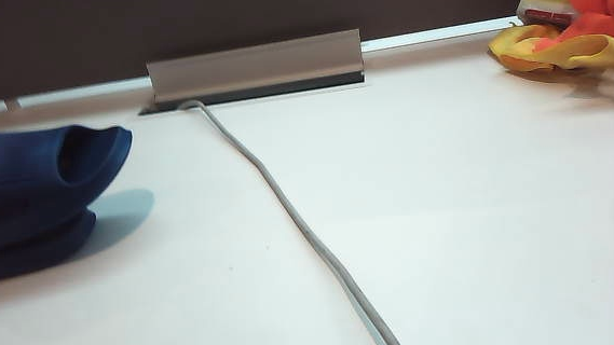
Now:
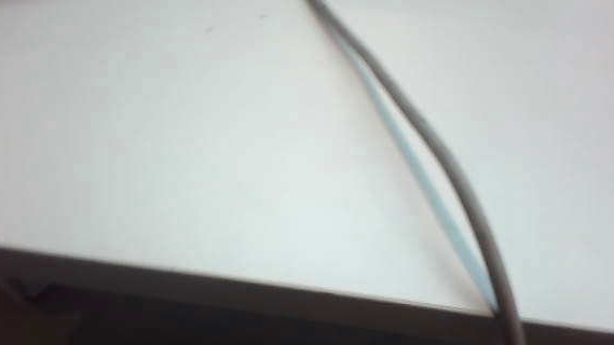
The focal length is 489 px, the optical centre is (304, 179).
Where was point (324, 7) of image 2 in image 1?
[309, 228]
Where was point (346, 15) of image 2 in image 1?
[326, 231]
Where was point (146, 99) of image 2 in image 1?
[191, 338]
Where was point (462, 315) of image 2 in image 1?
out of view
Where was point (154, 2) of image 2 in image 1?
[190, 255]
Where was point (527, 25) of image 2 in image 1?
[461, 206]
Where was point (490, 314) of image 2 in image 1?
out of view
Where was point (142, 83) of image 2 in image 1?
[188, 325]
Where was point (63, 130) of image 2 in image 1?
out of view
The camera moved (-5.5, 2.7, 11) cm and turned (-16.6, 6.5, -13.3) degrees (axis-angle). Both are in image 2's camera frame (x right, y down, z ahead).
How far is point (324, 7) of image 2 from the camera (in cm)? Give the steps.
Match in image 1: (309, 228)
Lens distortion: small
Corrected for the turn = (309, 228) rotated by (16.6, -6.5, 13.3) degrees = (258, 79)
Disparity in y = 79 - 7 = 72 px
Pixels from centre = 79 - 179 = -100 px
Depth = (focal length · move down - pixels from centre · move ahead) / disparity = (489 · 2.7 - (-100) · 11) / 72 = (1320.3 - (-1100)) / 72 = 2420.3 / 72 = 33.6 cm
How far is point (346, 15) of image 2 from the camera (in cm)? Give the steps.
Match in image 1: (326, 231)
Lens distortion: small
Corrected for the turn = (326, 231) rotated by (16.6, -6.5, 13.3) degrees = (274, 86)
Disparity in x = 274 - 346 = -72 px
Pixels from centre = 274 - 304 = -30 px
Depth = (focal length · move right - pixels from centre · move ahead) / disparity = (489 · (-5.5) - (-30) · 11) / (-72) = (-2689.5 - (-330)) / (-72) = -2359.5 / (-72) = 32.8 cm
